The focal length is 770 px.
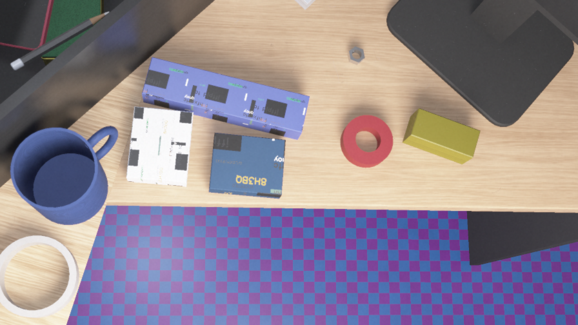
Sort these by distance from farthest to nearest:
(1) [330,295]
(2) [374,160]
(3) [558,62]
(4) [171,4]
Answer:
(1) [330,295] → (3) [558,62] → (2) [374,160] → (4) [171,4]

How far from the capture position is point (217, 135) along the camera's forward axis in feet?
3.033

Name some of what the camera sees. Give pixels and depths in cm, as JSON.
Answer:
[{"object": "mug", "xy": [62, 173], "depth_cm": 91.2}, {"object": "box", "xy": [247, 166], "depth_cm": 92.1}, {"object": "block", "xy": [441, 136], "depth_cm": 94.7}, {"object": "nut", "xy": [359, 52], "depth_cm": 99.3}]

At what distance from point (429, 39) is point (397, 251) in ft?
2.483

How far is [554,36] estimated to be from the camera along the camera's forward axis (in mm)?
1031

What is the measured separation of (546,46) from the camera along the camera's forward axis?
1.026 metres

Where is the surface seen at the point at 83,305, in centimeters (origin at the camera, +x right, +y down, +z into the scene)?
(-41.7, 29.0, 156.4)

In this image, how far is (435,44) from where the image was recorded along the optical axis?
1005mm

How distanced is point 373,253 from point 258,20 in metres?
0.805

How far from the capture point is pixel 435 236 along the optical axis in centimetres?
169.1

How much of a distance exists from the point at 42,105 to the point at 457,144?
0.486 metres

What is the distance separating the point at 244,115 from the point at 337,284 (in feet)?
2.626

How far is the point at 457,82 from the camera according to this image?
3.275 ft

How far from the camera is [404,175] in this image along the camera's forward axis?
97.2 cm

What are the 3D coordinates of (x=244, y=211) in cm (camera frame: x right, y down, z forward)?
(-9.6, 10.4, 164.8)

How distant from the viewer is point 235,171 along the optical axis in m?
0.918

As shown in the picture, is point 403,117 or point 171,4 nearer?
point 171,4

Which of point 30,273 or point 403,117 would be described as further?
point 403,117
